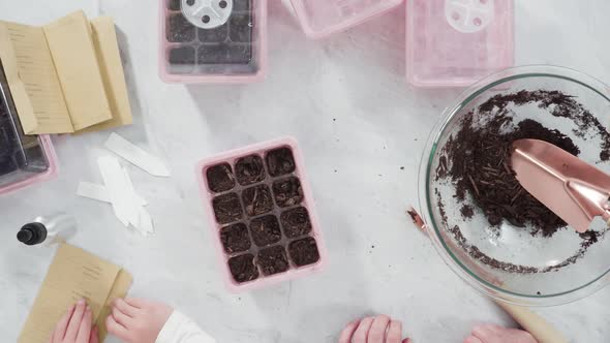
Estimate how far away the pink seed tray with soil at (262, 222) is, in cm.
89.3
